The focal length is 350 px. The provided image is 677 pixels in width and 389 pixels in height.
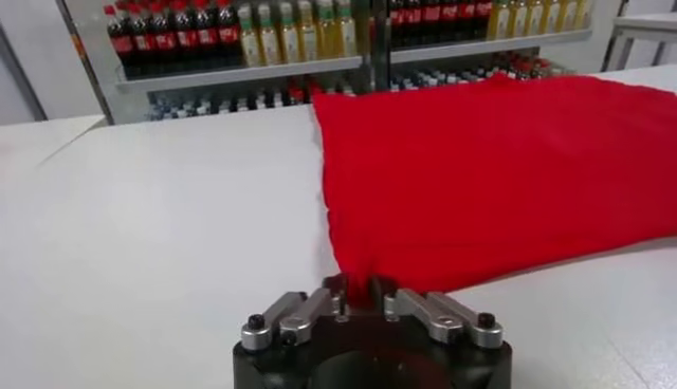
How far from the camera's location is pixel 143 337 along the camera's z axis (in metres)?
0.22

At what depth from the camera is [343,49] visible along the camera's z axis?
1315 millimetres

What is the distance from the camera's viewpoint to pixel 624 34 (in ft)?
4.21

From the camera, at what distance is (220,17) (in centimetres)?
119.8

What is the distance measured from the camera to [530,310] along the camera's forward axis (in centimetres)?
21.2

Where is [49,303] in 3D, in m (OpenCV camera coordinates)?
(-0.204, 0.073, 0.244)

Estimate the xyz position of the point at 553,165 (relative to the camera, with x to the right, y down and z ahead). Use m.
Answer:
(0.218, -0.035, 0.351)

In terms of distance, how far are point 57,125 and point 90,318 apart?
20.78 inches

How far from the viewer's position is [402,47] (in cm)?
134.7

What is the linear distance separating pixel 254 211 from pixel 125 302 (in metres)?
0.13

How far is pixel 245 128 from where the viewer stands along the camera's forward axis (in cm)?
51.4

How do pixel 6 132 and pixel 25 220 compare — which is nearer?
pixel 25 220

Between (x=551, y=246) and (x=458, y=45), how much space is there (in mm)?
1295

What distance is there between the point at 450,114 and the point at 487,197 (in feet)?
0.68

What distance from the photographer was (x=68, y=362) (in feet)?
0.67

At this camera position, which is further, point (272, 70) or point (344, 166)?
point (272, 70)
